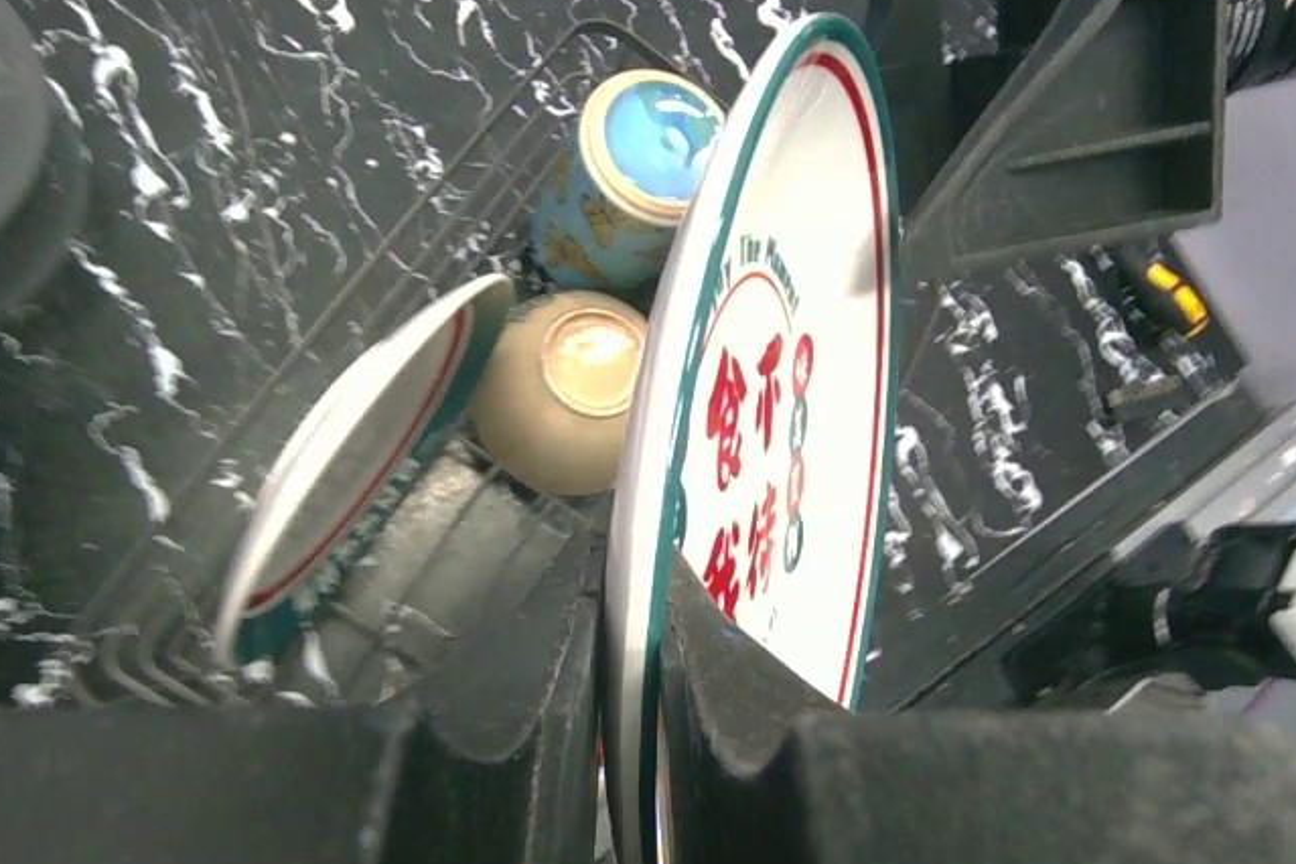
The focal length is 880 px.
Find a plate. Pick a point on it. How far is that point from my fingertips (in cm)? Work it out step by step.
Where the fingertips would meet: pixel (625, 553), depth ≈ 14.9 cm
Plate: pixel (323, 461), depth ≈ 28.4 cm
Ahead = object depth - fingertip depth = 28.4 - 14.9 = 13.5 cm
Right of the fingertips ≈ -10.0 cm
Down from the fingertips ≈ -1.4 cm
Straight-line distance = sqrt(ahead^2 + right^2 + down^2) = sqrt(13.5^2 + (-10.0)^2 + (-1.4)^2) = 16.9 cm
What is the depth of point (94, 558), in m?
0.433
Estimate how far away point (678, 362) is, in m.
0.121
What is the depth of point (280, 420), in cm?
47.5
